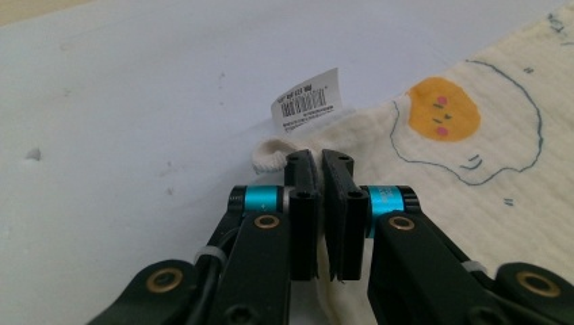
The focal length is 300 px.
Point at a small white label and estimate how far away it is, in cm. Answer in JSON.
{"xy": [312, 99], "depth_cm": 11.2}
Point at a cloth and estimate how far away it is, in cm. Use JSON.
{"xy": [467, 140], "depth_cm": 12.9}
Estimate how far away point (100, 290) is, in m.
0.095
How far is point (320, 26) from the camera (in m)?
0.164
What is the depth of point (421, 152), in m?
0.125
